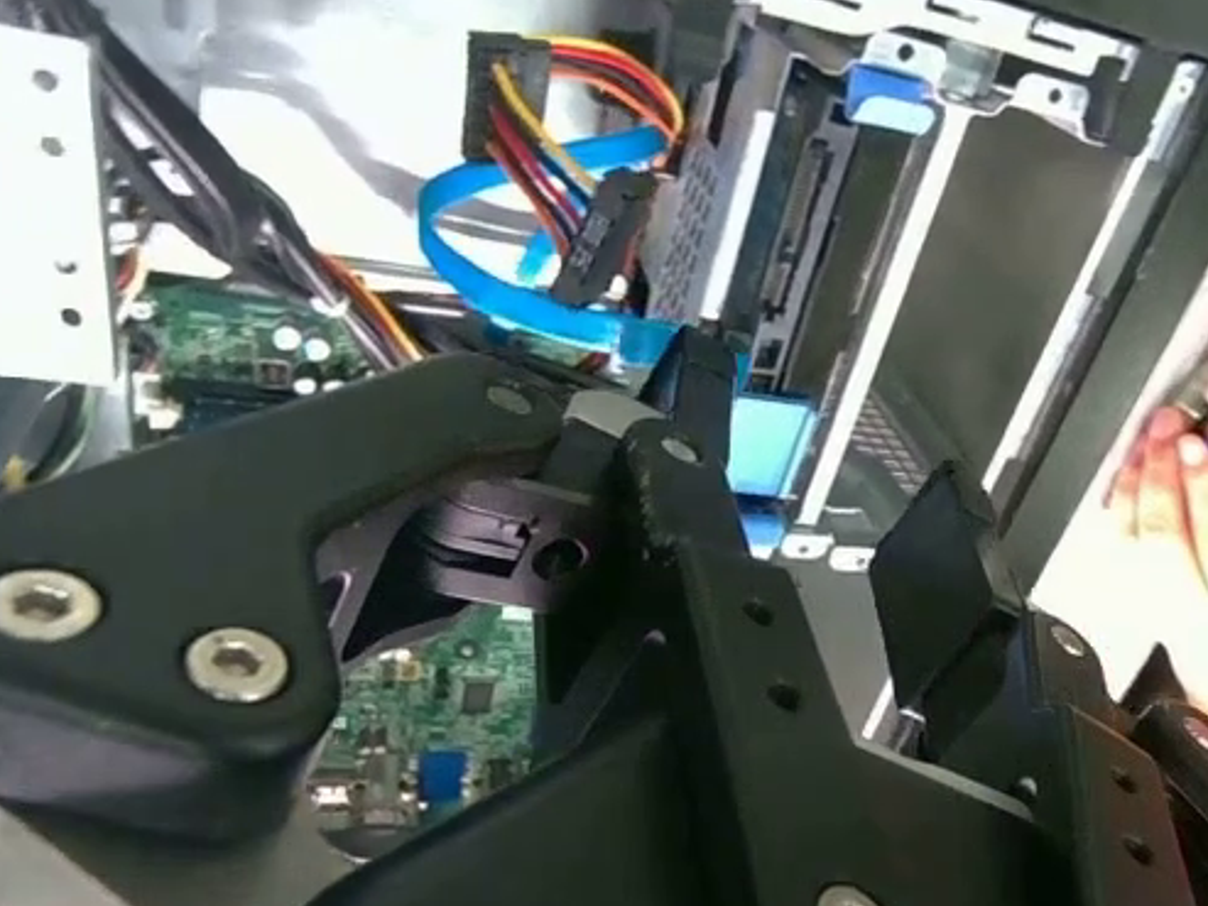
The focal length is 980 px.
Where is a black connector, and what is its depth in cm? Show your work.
Location: (623, 202)
Endpoints: (572, 304), (638, 173)
Apparent size = √((638 − 572)² + (304 − 173)²) = 147 px
True size ≈ 2.5 cm
Depth = focal length × true size / apparent size = 980 × 2.5 / 147 = 16.7 cm
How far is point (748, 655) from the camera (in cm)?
8.2
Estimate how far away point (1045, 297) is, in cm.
25.4
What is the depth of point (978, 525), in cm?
14.0
